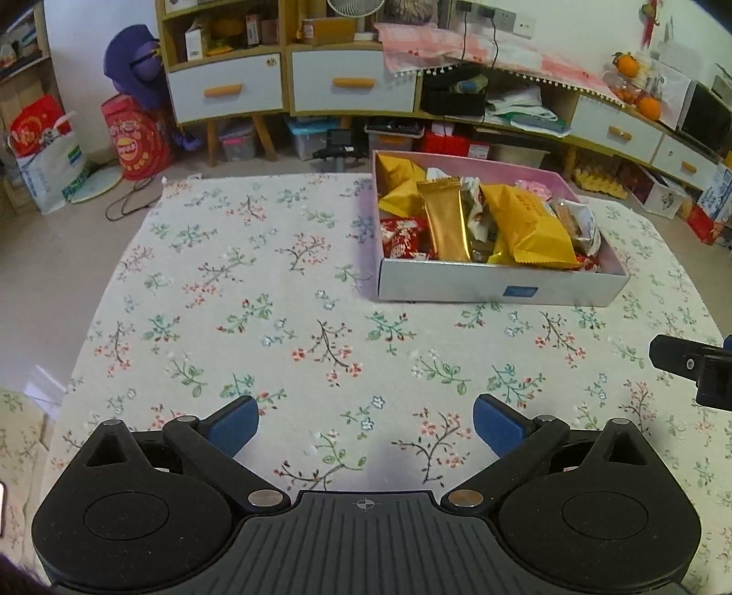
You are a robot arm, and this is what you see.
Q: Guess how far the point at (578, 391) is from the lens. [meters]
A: 0.239 meters
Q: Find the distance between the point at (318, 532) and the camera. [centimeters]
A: 5.1 centimeters
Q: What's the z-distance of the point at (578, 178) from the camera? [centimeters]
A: 108.7 centimeters
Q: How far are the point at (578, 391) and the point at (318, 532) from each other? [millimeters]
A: 264 millimeters
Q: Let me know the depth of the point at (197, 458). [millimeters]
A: 72 millimeters
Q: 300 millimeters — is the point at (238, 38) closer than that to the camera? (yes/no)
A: No
